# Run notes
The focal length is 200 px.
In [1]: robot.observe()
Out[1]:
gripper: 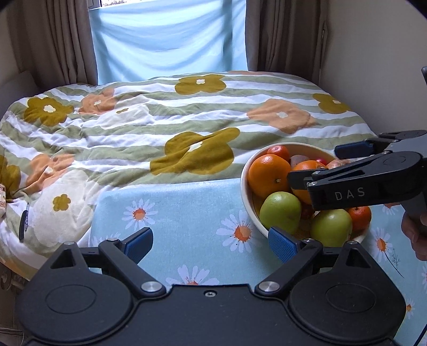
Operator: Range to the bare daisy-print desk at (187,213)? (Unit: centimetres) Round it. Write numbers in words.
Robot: Twenty-seven centimetres.
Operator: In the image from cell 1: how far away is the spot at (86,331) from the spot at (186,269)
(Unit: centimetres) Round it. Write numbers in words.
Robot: Twenty centimetres.
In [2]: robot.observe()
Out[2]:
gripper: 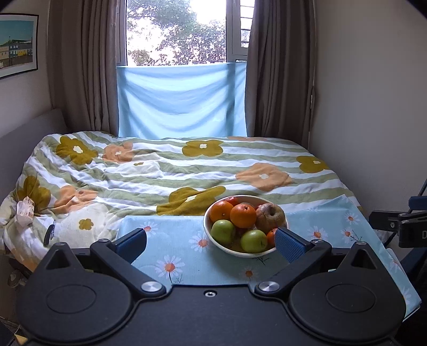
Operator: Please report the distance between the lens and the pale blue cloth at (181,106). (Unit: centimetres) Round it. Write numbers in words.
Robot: One hundred sixty-one centimetres.
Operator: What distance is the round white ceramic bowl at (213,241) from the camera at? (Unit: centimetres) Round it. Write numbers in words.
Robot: Forty centimetres.
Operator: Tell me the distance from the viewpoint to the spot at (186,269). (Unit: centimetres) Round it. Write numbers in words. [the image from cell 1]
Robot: Twenty-two centimetres.
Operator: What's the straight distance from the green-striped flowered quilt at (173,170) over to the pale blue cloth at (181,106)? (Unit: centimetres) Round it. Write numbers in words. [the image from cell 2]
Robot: Seventy-nine centimetres.
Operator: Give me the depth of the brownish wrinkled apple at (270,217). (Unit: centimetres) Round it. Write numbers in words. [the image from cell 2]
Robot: Forty-two centimetres.
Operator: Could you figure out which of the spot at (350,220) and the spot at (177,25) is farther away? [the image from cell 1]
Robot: The spot at (177,25).
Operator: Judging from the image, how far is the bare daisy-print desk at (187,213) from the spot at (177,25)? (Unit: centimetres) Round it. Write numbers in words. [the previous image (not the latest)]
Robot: One hundred forty centimetres.
